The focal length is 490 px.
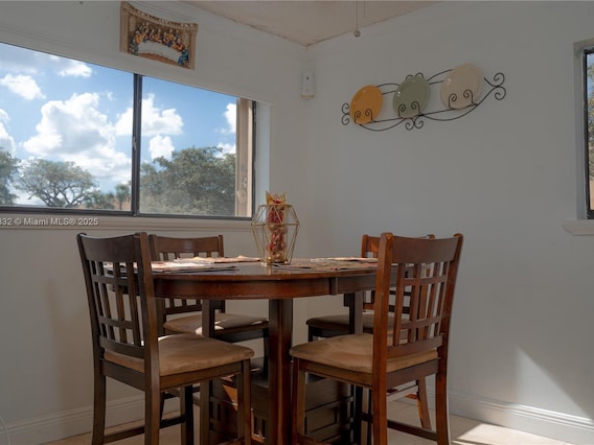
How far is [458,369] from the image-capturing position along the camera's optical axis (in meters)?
2.91

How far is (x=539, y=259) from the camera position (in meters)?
2.63

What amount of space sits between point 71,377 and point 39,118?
52.9 inches

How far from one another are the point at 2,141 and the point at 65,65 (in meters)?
0.53

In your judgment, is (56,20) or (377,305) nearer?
(377,305)

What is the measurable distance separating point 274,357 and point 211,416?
1.75 feet

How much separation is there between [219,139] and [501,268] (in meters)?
1.99

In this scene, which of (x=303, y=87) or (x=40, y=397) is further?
(x=303, y=87)

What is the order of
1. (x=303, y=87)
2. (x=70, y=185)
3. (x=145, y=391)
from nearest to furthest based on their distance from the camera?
1. (x=145, y=391)
2. (x=70, y=185)
3. (x=303, y=87)

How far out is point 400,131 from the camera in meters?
3.27

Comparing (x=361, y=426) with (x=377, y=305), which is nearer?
(x=377, y=305)

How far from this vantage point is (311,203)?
12.5 ft

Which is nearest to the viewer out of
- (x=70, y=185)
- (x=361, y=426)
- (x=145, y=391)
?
(x=145, y=391)

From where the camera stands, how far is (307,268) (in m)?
1.81

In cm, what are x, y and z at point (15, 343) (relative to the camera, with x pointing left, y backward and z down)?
(135, -237, 58)

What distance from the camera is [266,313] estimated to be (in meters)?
3.50

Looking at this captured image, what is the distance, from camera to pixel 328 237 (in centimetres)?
366

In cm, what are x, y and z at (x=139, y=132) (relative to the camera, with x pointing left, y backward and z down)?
(93, -293, -54)

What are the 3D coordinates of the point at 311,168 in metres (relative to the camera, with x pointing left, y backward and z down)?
(-0.11, -3.82, -0.42)

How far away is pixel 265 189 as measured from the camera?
3.59 m

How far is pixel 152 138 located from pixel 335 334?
64.0 inches

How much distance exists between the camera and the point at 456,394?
9.48 feet

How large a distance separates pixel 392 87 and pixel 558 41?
1.03 metres
